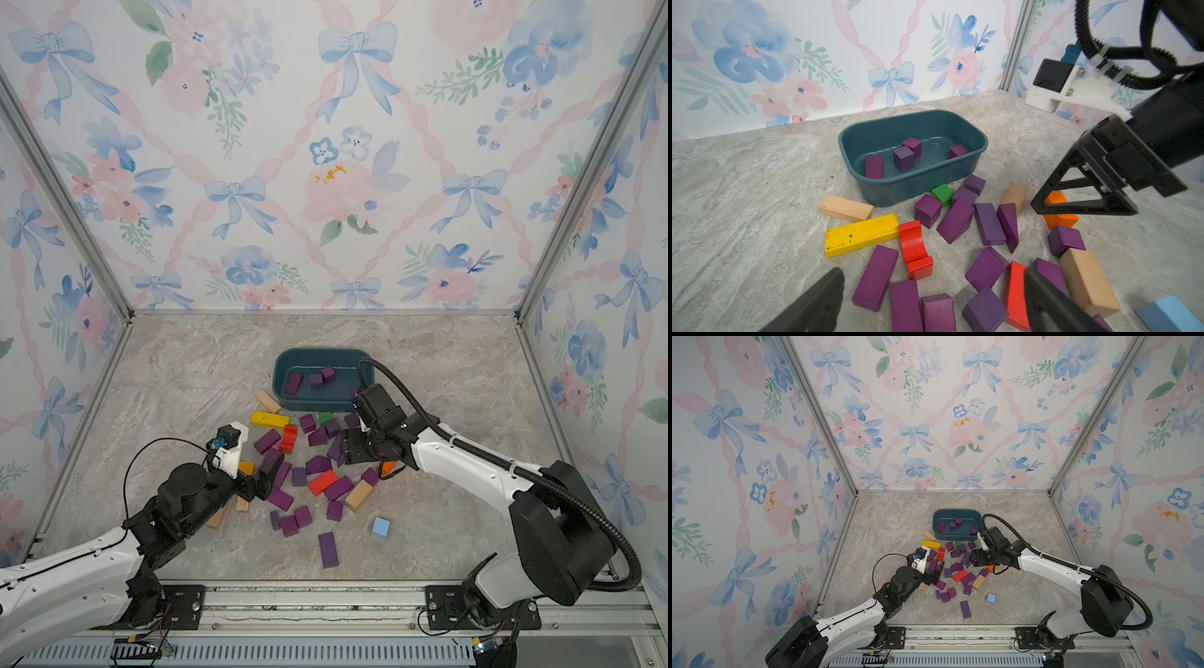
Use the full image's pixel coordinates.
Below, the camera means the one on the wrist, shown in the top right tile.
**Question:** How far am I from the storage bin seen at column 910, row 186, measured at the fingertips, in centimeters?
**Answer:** 18.5 centimeters away.

